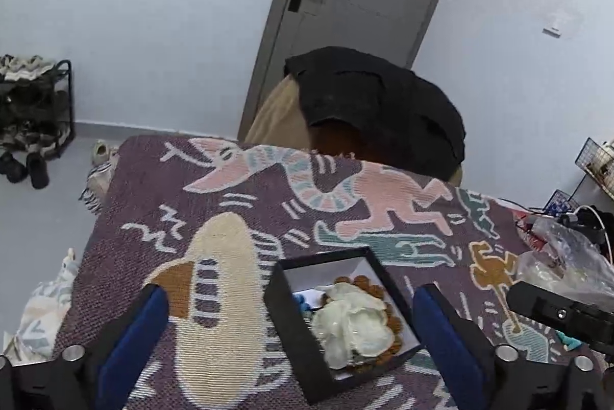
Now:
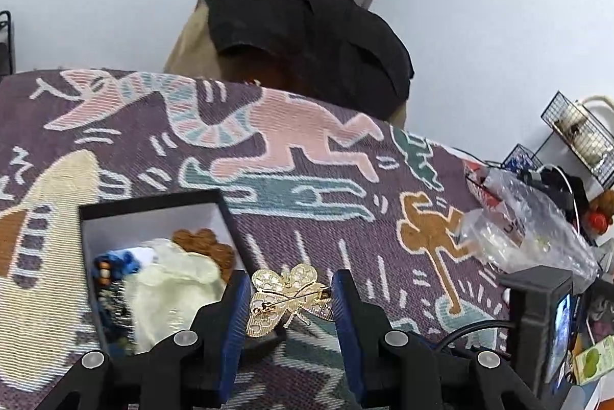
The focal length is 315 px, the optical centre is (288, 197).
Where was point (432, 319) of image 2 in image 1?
[501, 337]
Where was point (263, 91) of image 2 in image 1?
[363, 163]
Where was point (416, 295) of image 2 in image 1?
[488, 320]
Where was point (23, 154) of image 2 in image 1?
[172, 212]
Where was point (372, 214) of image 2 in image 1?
[452, 261]
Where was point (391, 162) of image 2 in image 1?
[459, 218]
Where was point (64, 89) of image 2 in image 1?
[195, 155]
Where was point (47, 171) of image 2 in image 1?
[202, 229]
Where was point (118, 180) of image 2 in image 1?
[268, 239]
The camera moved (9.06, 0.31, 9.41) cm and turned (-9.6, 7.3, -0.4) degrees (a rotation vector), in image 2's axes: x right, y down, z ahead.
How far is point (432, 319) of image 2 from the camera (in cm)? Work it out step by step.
Match in image 1: (501, 337)
Lens distortion: too large to triangulate
Depth ≈ 28.8 cm
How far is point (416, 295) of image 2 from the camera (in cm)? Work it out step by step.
Match in image 1: (488, 320)
Lens distortion: too large to triangulate
Depth ≈ 30.4 cm
